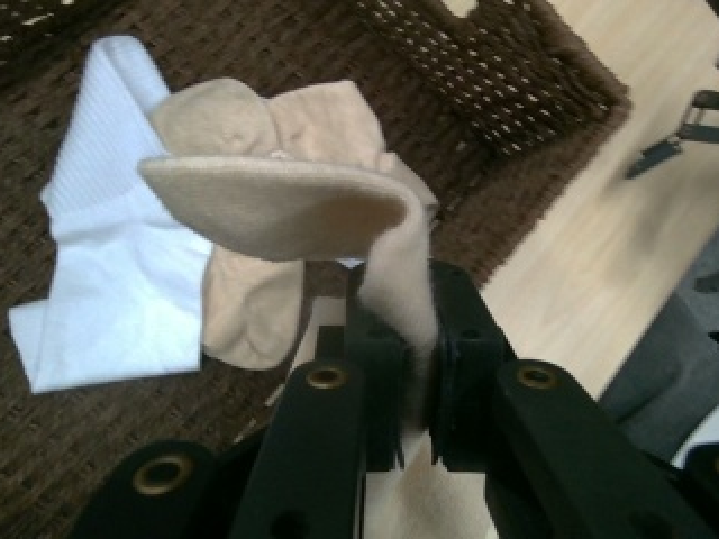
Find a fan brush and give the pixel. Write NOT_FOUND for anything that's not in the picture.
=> NOT_FOUND
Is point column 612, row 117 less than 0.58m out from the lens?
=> yes
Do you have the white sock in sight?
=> yes
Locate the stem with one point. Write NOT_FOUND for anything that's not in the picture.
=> NOT_FOUND
